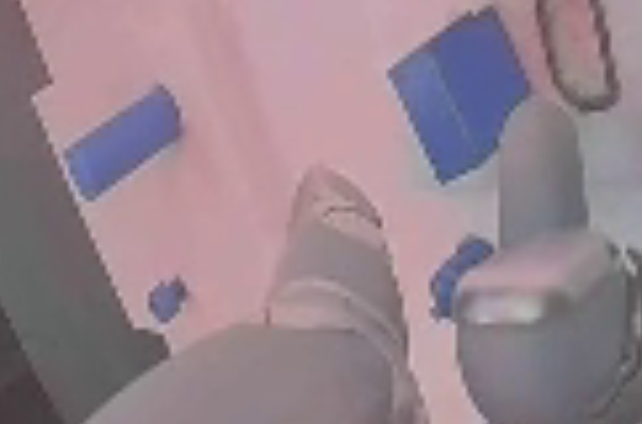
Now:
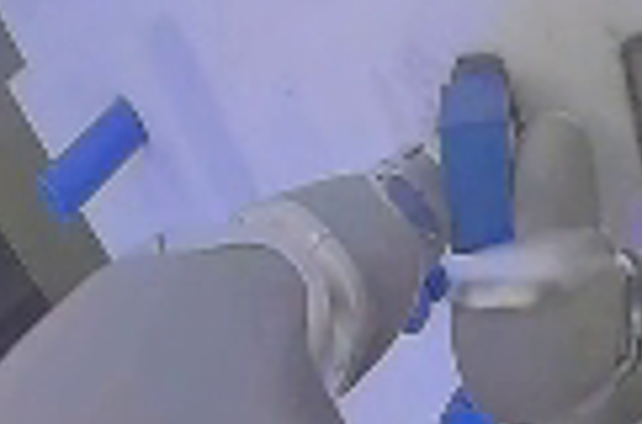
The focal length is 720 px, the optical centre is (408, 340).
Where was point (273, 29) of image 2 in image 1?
out of view
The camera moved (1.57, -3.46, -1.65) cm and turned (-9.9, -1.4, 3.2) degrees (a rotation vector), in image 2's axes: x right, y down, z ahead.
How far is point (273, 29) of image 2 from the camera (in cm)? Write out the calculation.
Match in image 1: out of view, so can't triangulate
Estimated depth ≈ 17.6 cm
